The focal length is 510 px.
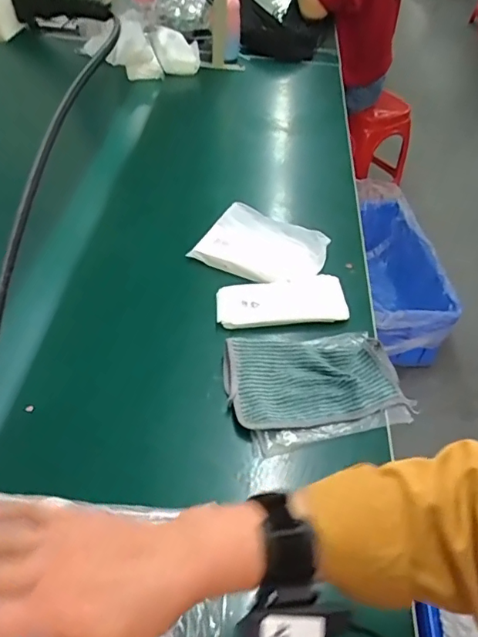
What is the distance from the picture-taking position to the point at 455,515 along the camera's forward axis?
1.052 ft

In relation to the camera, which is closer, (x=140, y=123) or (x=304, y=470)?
(x=304, y=470)

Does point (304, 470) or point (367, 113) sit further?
point (367, 113)

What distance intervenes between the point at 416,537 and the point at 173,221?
1056 mm

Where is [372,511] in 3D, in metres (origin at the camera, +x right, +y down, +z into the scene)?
(0.088, 0.126, 0.335)

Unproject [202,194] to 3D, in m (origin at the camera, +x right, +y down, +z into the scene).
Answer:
(-0.093, -0.314, 1.288)

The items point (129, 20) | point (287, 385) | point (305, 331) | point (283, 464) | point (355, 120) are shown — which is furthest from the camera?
point (355, 120)

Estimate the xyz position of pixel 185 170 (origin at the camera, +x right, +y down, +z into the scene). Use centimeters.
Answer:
(-13.5, -37.1, 127.5)

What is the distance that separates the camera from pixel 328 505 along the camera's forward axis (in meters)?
0.342

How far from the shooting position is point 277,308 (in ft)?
2.393

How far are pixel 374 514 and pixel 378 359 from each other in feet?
1.184

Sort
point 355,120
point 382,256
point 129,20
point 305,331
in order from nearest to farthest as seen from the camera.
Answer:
point 305,331, point 129,20, point 355,120, point 382,256

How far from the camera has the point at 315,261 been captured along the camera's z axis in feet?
2.662

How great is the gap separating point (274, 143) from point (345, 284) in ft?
1.749

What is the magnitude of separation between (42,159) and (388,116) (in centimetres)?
197.8

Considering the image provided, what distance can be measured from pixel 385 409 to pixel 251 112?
88.2 cm

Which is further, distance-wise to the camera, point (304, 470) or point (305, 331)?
point (305, 331)

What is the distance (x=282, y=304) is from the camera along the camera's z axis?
73.4 cm

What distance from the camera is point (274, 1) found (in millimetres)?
1772

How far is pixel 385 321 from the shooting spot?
1.428m

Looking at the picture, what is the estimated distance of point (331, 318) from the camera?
0.737 m

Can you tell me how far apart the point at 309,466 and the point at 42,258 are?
65.4 cm

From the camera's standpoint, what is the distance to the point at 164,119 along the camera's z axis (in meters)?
1.277
